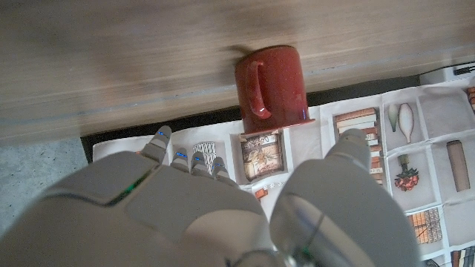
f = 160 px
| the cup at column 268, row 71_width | 70 mm |
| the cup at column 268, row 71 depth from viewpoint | 168 mm |
